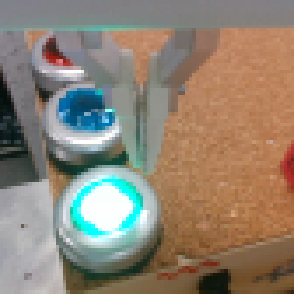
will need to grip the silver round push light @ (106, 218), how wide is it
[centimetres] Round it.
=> 7cm
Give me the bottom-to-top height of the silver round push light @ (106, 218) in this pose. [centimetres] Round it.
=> 4cm
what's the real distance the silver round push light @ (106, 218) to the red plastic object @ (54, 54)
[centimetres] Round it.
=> 17cm
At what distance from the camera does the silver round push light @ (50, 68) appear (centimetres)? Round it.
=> 31cm
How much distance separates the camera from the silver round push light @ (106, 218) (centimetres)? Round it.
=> 23cm
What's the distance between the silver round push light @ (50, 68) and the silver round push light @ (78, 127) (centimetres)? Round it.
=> 8cm
